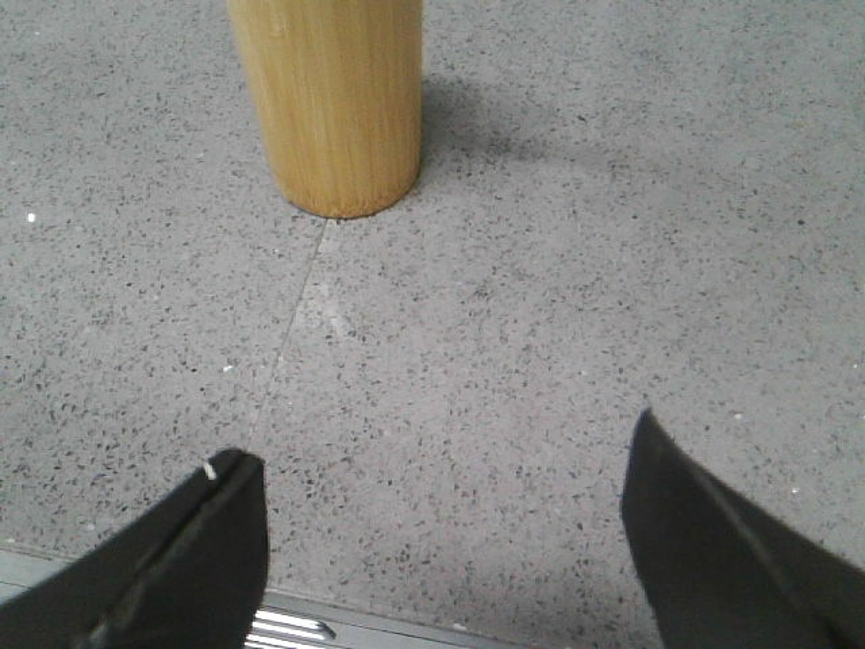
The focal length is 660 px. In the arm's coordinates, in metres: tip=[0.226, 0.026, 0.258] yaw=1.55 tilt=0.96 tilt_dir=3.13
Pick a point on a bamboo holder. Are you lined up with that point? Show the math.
Bamboo holder: at (331, 66)
Where the gripper would land if lowered vertically: (451, 633)
Error right in the image ≈ -0.041 m
Error up in the image ≈ 0.189 m
Image right, in the arm's axes = (cos(yaw), sin(yaw)) = (cos(1.55), sin(1.55)) = (0.021, 1.000)
Image up, in the arm's axes = (-sin(yaw), cos(yaw)) = (-1.000, 0.021)
Move = error right × image right + error up × image up = -0.041 × (0.021, 1.000) + 0.189 × (-1.000, 0.021) = (-0.190, -0.037) m
Target = tip + move = (0.226, 0.026) + (-0.190, -0.037) = (0.036, -0.011) m
Length of the move = √((-0.190)² + (-0.037)²) = 0.194 m
Lined up (within 0.02 m)? 0.194 ≥ 0.02, so no
